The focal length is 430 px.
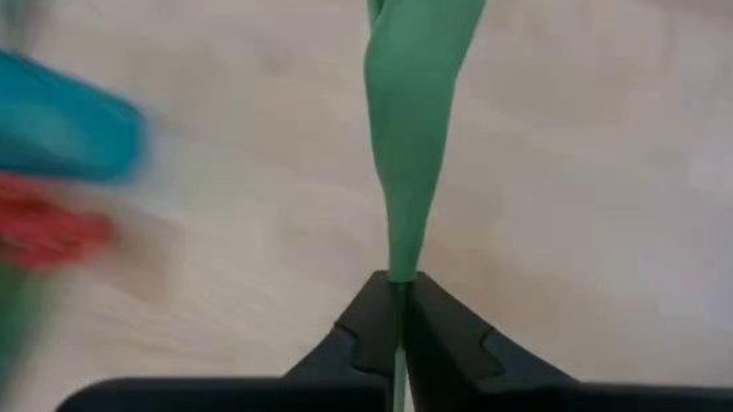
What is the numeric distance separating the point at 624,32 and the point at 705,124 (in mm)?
55

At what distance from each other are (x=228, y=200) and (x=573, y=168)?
177mm

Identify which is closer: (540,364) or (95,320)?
(540,364)

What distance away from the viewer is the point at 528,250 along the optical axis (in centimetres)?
20.4

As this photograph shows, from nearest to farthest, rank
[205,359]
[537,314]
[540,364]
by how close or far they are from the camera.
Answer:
[540,364] → [537,314] → [205,359]

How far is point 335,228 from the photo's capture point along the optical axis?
0.734 ft

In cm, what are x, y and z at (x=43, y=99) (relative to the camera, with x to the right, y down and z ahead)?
(-14.2, -4.7, 18.8)

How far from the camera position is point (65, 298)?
0.834ft

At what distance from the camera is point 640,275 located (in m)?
0.194

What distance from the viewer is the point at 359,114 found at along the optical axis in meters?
0.226

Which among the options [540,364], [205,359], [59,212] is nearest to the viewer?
[540,364]

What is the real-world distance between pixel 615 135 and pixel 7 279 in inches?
13.38

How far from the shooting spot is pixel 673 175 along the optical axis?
194 millimetres

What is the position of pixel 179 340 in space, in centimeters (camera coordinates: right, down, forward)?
(-10.4, 7.5, 23.7)

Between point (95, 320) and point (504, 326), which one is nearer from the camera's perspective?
point (504, 326)

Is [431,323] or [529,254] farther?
[529,254]

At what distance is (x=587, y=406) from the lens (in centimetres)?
3.5

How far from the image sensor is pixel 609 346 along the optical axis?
19.4cm

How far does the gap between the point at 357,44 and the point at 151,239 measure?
0.521 ft

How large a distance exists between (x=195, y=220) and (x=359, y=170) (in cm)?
9.7

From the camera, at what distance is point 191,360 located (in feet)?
0.770

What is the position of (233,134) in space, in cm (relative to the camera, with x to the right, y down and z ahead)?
(-7.4, -4.0, 23.9)

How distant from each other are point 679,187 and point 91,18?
1.104ft
